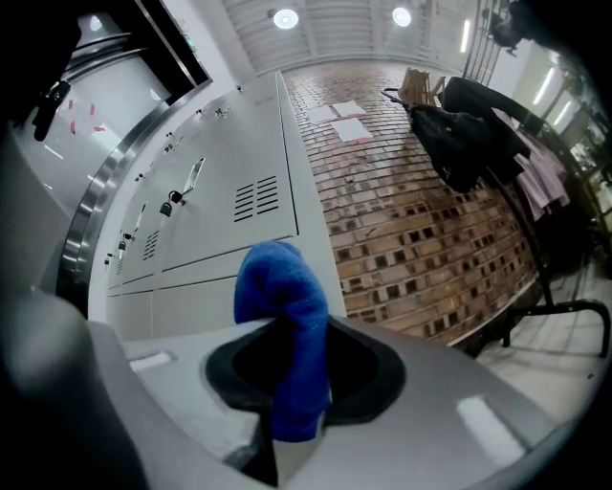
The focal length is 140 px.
distance between the blue cloth seen at (x=308, y=335) and pixel (x=227, y=152) (centimeters) = 35.4
distance pixel (x=296, y=339) to pixel (x=370, y=202) (centimeters) = 66.0
